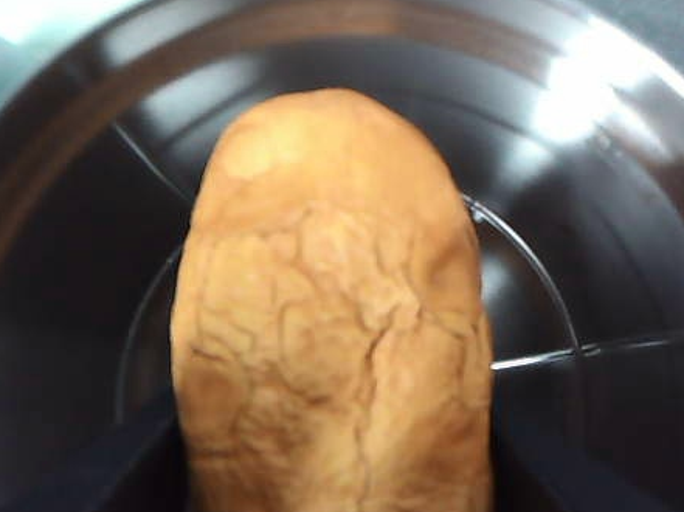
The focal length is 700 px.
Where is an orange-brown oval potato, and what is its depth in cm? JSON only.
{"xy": [331, 323], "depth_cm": 8.9}
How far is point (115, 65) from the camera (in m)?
0.134
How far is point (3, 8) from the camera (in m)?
0.192
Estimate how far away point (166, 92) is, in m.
0.142
